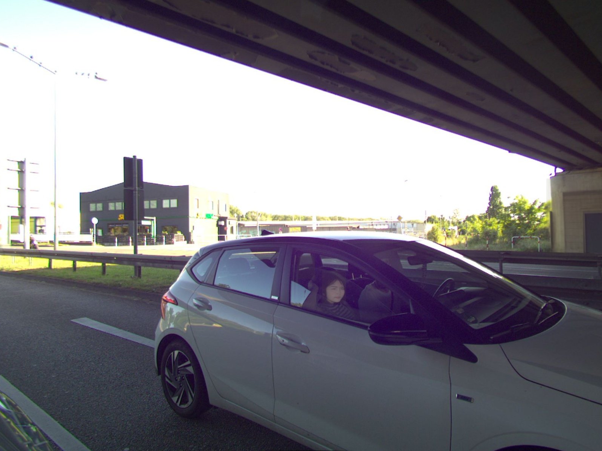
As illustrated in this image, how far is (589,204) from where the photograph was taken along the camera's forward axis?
20080 millimetres

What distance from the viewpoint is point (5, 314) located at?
7.12m

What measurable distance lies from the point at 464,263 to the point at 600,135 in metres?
16.4

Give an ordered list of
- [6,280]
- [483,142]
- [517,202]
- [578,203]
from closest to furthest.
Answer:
[6,280], [483,142], [578,203], [517,202]

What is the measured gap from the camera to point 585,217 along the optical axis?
20.2m

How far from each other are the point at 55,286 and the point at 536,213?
51727 mm

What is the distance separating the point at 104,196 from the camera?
5207 cm

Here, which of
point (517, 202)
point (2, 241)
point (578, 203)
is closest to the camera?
point (578, 203)

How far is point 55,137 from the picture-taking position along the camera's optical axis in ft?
63.9

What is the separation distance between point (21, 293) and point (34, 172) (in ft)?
50.4

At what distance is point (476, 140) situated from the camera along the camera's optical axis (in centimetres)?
1479

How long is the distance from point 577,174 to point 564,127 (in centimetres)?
735

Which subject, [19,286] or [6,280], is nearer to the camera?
[19,286]

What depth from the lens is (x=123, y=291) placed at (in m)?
8.88

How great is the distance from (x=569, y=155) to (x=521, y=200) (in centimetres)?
3405

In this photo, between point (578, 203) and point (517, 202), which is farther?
point (517, 202)

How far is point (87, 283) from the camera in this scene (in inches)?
398

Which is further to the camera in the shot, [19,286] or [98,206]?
[98,206]

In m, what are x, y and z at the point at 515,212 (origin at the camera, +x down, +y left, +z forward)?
(-1.65, -28.64, 49.66)

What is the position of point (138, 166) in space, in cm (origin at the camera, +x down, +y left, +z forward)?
(-172, 486, 1134)

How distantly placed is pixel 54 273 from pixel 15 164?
12.5 m

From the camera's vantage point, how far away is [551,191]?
21574mm

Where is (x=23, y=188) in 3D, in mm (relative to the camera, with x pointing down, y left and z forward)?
(-2051, 15562, 21337)
